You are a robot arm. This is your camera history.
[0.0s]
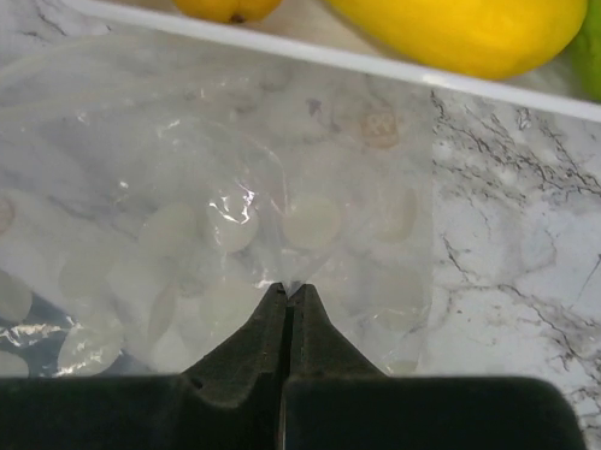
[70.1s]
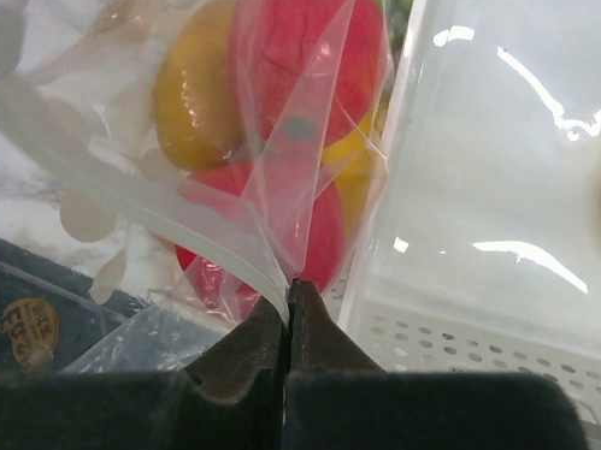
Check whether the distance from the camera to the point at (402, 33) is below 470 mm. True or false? True
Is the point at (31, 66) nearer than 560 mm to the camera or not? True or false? True
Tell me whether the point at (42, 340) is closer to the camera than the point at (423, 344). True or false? False
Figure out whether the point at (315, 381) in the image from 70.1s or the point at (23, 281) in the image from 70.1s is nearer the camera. The point at (315, 381) in the image from 70.1s
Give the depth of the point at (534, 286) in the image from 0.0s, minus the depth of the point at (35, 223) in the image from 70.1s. -73 mm
